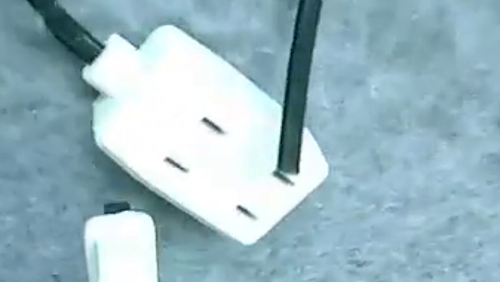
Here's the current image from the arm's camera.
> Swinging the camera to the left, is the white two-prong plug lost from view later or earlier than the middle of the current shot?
later
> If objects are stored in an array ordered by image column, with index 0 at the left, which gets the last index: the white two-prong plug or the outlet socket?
the outlet socket
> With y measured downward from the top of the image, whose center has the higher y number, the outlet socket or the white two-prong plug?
the white two-prong plug
